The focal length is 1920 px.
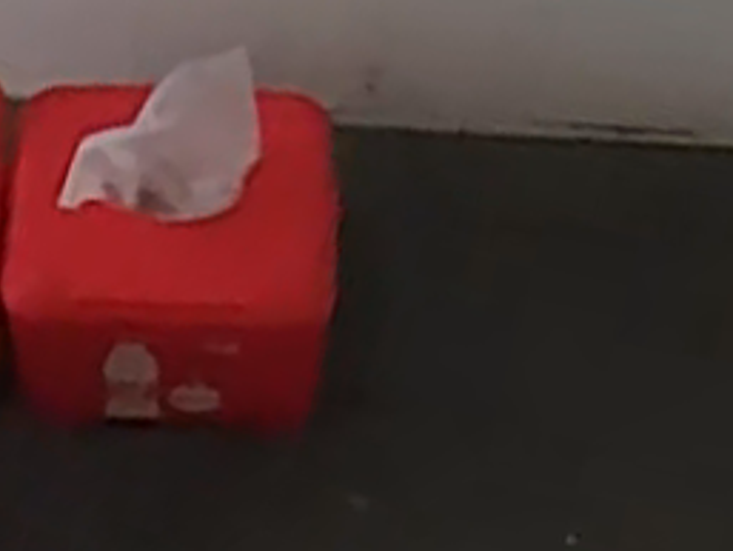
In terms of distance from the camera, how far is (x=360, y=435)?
0.808 meters

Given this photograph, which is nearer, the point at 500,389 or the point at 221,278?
the point at 221,278

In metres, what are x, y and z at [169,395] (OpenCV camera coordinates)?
(-0.078, 0.048, 0.760)

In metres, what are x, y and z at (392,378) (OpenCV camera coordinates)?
(0.011, 0.044, 0.828)

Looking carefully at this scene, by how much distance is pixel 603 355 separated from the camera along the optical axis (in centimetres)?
84.5

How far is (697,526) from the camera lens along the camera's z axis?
2.614 feet

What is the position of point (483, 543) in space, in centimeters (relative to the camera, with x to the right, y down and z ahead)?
(4.7, 10.9, 79.0)

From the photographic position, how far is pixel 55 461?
2.536ft

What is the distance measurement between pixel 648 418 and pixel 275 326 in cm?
17.8

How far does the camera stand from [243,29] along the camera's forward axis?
2.732 feet

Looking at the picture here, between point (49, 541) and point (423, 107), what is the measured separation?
10.69 inches

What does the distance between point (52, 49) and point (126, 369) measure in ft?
0.603

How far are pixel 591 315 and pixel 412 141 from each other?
11.8 centimetres

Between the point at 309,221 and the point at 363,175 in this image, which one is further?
the point at 363,175

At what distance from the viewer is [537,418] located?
0.825 metres

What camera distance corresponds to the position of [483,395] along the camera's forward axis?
2.719 feet

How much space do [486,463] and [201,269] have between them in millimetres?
156

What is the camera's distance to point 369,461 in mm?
803

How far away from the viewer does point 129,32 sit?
84.3 cm

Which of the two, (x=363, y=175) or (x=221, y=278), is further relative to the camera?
(x=363, y=175)

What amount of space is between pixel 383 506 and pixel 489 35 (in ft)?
0.735
